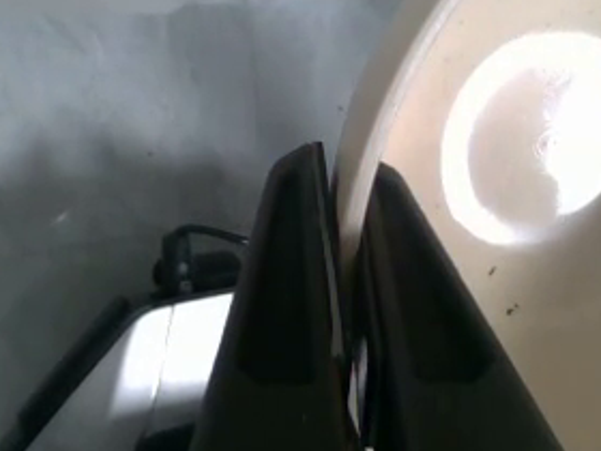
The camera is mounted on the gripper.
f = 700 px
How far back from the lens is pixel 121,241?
742 millimetres or so.
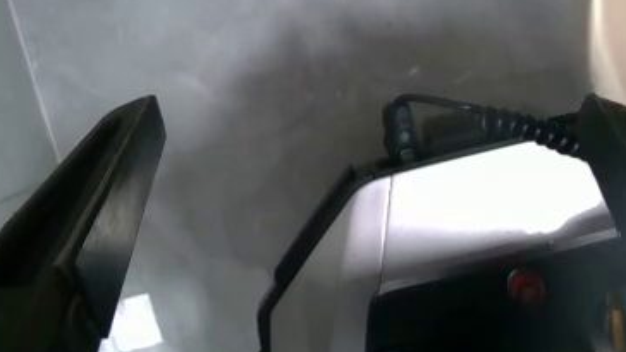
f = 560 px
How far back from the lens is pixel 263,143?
675 millimetres or so.
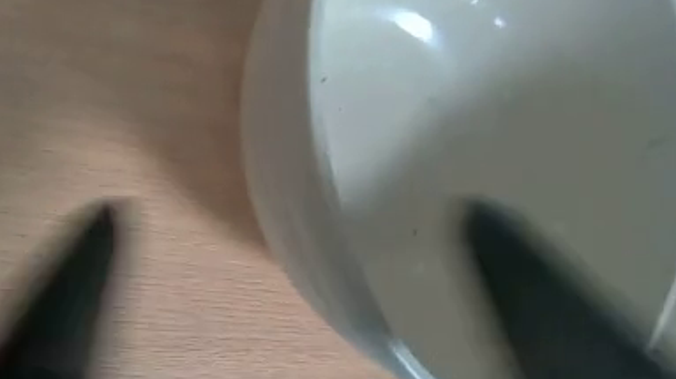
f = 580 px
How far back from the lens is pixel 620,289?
178 millimetres or so.
